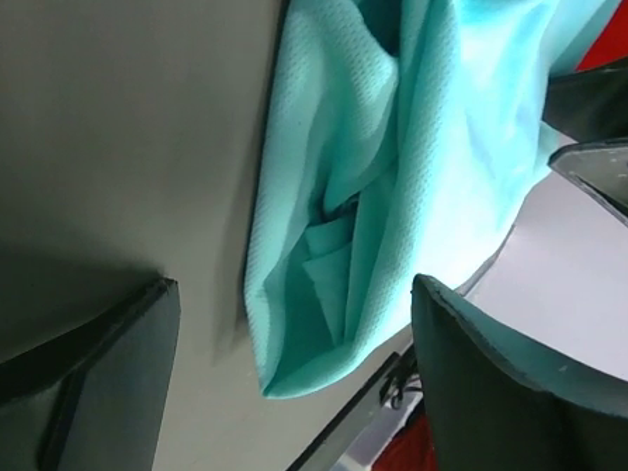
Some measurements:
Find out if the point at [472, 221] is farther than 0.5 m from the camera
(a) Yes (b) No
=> (b) No
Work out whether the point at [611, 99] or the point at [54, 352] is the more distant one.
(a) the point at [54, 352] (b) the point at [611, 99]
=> (b) the point at [611, 99]
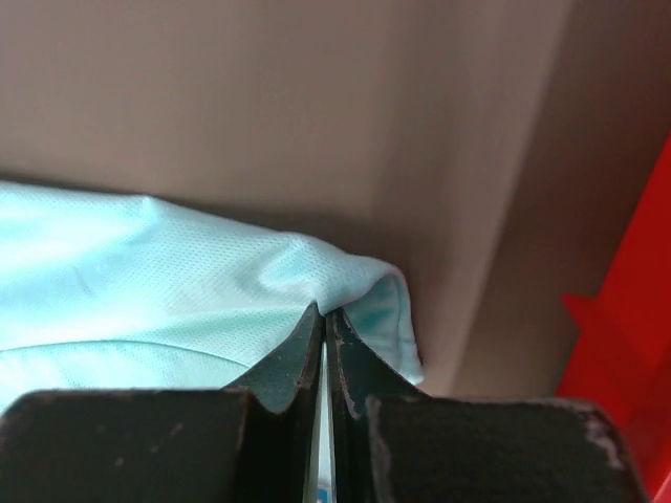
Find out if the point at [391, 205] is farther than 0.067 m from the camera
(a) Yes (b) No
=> (a) Yes
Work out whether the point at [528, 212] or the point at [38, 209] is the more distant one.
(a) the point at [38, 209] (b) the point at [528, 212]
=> (a) the point at [38, 209]
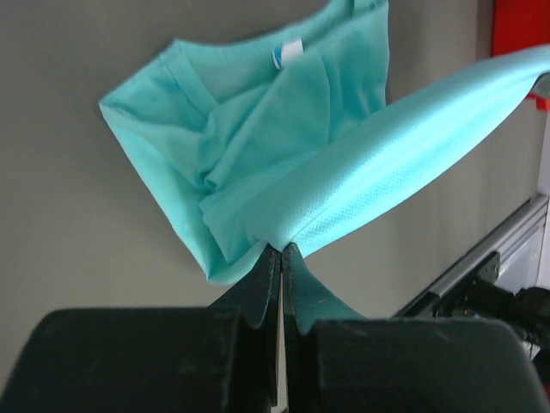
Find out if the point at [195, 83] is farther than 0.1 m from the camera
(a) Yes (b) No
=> (a) Yes
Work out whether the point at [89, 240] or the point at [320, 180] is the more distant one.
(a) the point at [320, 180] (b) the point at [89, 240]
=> (b) the point at [89, 240]
